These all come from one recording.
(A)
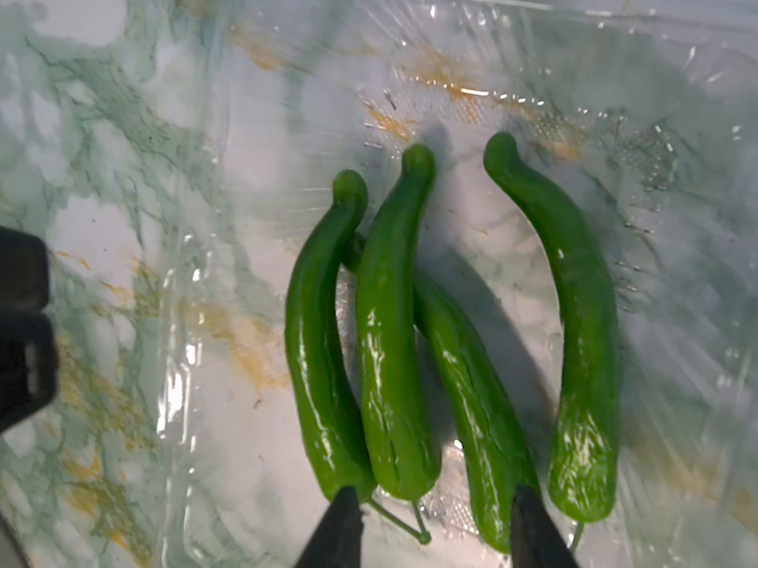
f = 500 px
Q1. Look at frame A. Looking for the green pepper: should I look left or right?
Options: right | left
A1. right

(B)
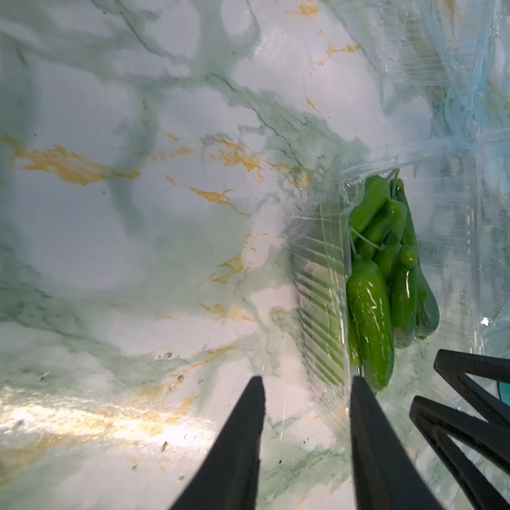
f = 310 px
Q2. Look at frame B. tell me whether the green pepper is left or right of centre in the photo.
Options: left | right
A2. right

